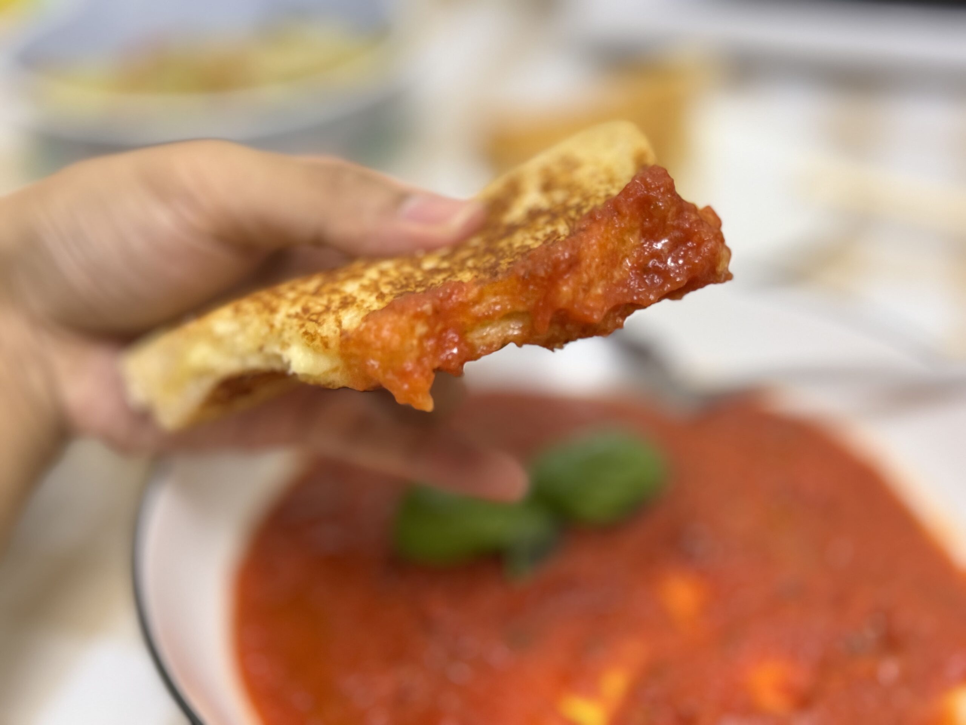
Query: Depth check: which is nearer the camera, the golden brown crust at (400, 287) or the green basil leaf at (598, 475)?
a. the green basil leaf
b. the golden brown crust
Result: b. the golden brown crust
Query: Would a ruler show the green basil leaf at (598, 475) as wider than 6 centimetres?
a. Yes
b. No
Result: b. No
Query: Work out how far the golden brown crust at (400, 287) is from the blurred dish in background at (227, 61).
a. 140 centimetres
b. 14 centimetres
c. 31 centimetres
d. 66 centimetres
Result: c. 31 centimetres
